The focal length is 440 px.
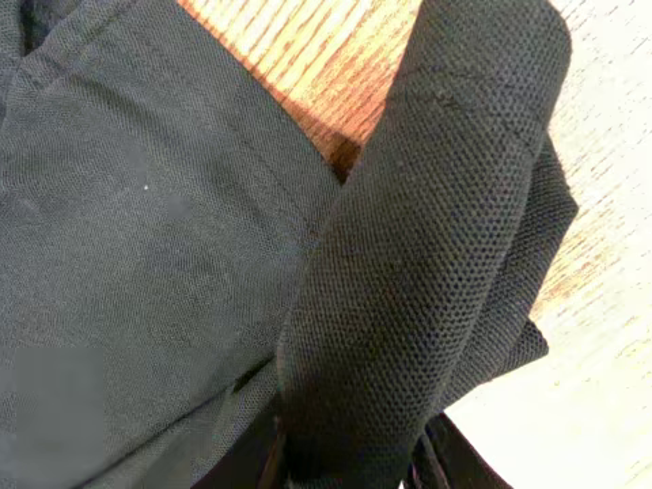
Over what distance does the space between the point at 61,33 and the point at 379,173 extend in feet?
0.372

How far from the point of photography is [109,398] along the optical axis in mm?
160

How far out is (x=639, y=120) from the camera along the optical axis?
0.375 feet

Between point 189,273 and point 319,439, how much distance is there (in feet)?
0.271

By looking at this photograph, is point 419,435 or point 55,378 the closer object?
point 419,435

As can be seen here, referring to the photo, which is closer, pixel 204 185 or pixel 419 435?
pixel 419 435

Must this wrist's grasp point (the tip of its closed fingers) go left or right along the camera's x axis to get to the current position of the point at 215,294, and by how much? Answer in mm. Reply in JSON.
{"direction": "left", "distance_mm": 42}

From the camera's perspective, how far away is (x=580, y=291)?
0.417 feet

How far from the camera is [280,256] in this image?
0.454 ft

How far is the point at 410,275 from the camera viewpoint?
0.072 metres

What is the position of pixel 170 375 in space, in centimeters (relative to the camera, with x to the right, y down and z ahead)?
(-5.2, 4.4, 15.3)

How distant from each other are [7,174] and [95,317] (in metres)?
0.052

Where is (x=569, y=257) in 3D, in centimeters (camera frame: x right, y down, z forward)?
(7.3, 0.4, 12.6)

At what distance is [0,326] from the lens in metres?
0.161

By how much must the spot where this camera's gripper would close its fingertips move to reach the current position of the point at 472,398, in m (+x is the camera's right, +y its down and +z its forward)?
(0.041, 0.016, 0.046)

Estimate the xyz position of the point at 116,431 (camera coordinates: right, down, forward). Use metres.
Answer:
(-0.075, 0.067, 0.164)

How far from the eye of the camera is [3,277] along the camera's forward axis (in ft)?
0.512

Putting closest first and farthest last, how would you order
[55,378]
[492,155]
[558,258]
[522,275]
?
[492,155] < [522,275] < [558,258] < [55,378]

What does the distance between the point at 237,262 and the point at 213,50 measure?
0.063m

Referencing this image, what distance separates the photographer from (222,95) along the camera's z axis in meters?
0.131

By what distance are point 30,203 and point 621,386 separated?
0.197 metres

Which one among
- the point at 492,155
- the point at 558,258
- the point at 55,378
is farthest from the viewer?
the point at 55,378

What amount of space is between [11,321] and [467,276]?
160mm

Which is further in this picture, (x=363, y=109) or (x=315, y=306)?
(x=363, y=109)

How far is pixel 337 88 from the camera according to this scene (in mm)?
127

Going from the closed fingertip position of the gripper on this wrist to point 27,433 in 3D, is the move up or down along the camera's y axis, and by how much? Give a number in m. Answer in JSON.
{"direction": "down", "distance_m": 0.036}

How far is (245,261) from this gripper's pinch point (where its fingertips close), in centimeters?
6.3
